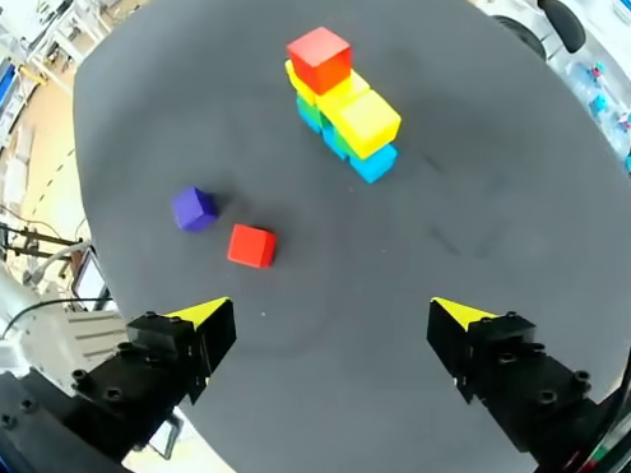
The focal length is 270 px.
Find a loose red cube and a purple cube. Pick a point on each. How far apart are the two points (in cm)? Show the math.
Loose red cube: pixel (253, 245), depth ≈ 20.8 cm
Purple cube: pixel (194, 208), depth ≈ 21.6 cm
Offset in the image plane ≈ 6.7 cm
Depth offset = 21.6 − 20.8 = 0.8 cm
Total distance = √(offset in the image plane² + depth offset²) = √(6.7² + 0.8²) = 6.7 cm
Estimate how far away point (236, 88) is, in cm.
28.0
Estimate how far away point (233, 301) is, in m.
0.226
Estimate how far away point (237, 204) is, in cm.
24.7
